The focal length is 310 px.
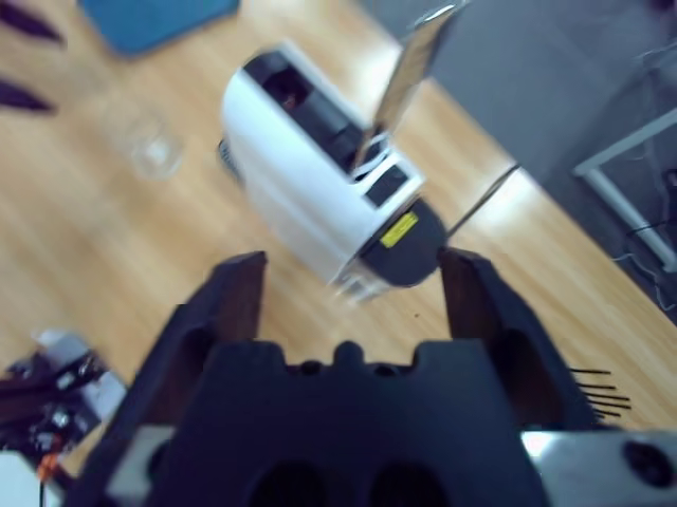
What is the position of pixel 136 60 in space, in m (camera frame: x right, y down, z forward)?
(-0.333, -0.329, 0.489)

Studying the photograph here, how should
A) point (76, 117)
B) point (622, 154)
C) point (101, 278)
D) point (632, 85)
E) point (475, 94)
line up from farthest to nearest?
point (632, 85)
point (622, 154)
point (475, 94)
point (76, 117)
point (101, 278)

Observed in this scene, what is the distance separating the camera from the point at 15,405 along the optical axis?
285 mm

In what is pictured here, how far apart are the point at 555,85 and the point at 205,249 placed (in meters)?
2.135

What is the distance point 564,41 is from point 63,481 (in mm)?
2752

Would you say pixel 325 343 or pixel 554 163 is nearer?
pixel 325 343

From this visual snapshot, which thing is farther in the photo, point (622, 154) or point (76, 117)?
point (622, 154)

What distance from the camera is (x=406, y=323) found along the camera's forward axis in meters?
0.486

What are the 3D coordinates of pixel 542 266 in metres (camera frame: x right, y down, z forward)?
(0.348, -0.003, 0.561)

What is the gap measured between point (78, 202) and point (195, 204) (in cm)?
15.1

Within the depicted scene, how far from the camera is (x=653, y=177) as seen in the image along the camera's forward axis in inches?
68.69

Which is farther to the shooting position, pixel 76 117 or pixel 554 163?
pixel 554 163

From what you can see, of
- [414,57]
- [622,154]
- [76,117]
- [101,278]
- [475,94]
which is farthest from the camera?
[622,154]

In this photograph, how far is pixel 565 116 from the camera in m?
1.697

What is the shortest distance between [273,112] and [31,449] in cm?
43.0

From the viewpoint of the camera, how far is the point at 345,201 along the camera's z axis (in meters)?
0.281

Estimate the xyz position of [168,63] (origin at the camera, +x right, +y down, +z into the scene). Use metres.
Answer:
(-0.287, -0.329, 0.499)

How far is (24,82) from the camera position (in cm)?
44.4

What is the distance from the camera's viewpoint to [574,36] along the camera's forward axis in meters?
1.885

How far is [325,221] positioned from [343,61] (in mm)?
419

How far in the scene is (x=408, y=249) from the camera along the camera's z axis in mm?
330

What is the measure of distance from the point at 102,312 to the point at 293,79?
0.372 m

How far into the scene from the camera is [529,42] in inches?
69.99
